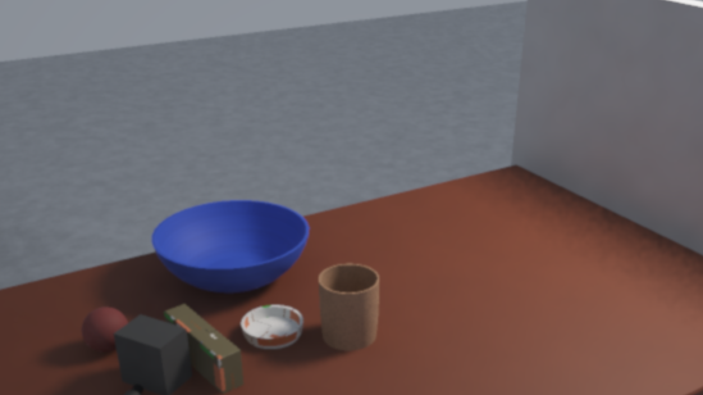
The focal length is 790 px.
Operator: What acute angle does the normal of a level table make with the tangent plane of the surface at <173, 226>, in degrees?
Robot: 20 degrees.
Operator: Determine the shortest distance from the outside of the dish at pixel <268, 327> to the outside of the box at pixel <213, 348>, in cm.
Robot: 4 cm.
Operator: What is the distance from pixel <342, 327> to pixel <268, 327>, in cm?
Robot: 9 cm.
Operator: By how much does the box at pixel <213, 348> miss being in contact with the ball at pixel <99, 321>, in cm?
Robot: 4 cm.
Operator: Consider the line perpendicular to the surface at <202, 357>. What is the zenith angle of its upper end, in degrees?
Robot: 90 degrees.
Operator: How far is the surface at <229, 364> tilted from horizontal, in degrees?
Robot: 90 degrees.
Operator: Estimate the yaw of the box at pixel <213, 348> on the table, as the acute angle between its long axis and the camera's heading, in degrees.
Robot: 39 degrees.
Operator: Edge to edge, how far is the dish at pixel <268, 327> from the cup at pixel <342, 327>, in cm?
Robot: 2 cm.
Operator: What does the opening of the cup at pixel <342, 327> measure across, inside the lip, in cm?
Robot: 5 cm.
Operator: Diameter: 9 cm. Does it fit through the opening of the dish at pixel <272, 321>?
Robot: No.
